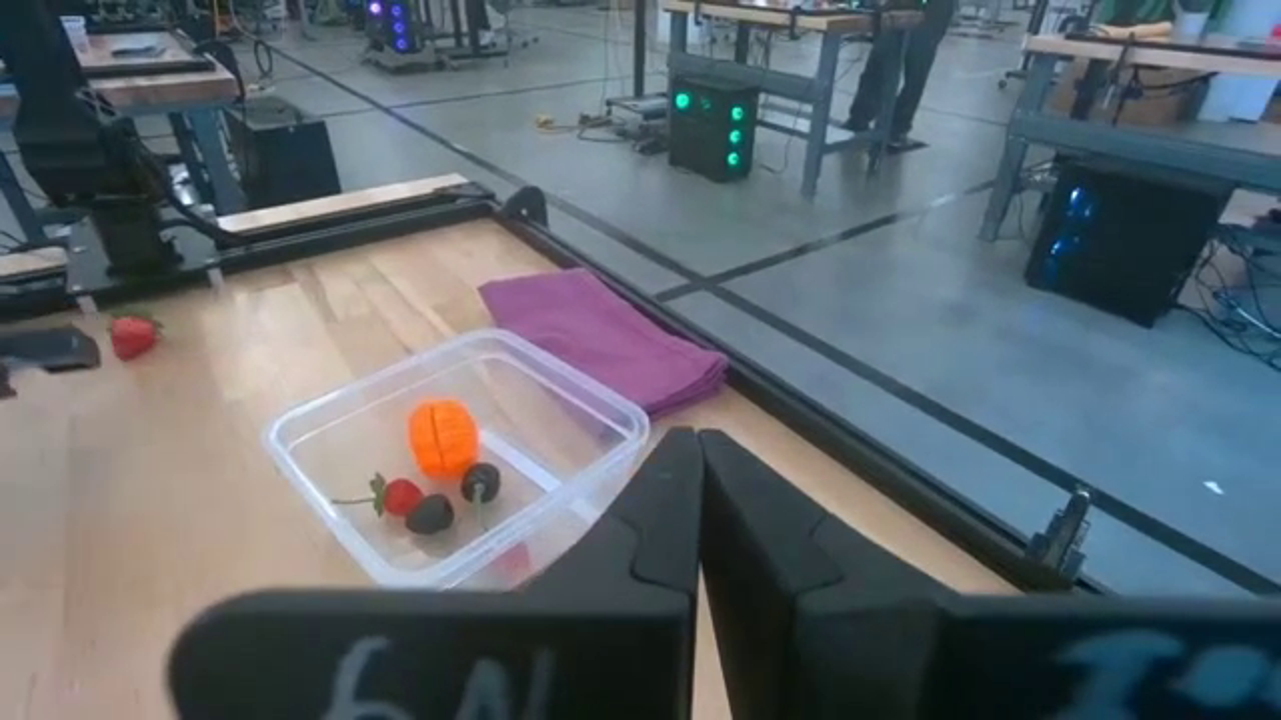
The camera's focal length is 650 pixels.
If I tell a helper to swap the orange ball at 443,427 with the strawberry at 135,331, in which direction would they carry the strawberry at 135,331 across the image, left or right?
(A) left (B) right
Answer: (B)
Would the horizontal pixel coordinate of the centre be larger than that of the strawberry at 135,331?
(A) yes (B) no
Answer: (A)
